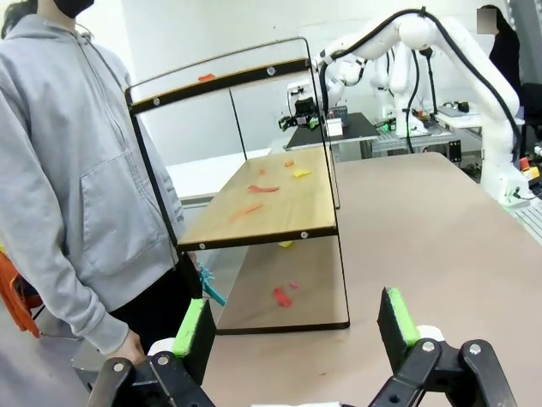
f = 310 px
Report the depth value at the point at (367,124). A rough figure will do.
Answer: 224 cm
Report the depth value at the point at (278,39). A rough figure will do.
Answer: 318 cm
Report the depth value at the point at (18,136). A rough figure will do.
Answer: 35 cm
Report the depth value at the point at (245,306). A rough figure will do.
Answer: 49 cm
